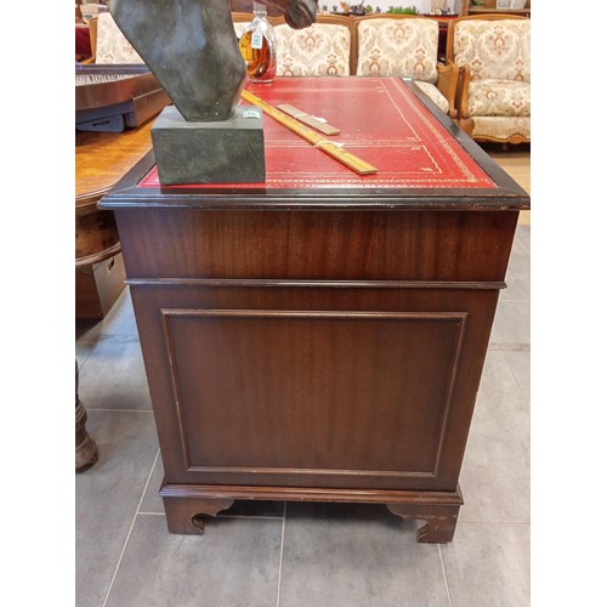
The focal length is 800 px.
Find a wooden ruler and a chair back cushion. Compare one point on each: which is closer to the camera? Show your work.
Wooden ruler: at (312, 136), depth ≈ 160.9 cm
Chair back cushion: at (398, 47), depth ≈ 411.9 cm
Compare the depths: 160.9 < 411.9
Answer: wooden ruler
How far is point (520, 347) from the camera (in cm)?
242.5
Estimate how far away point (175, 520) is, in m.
1.766
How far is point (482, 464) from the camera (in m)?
1.976
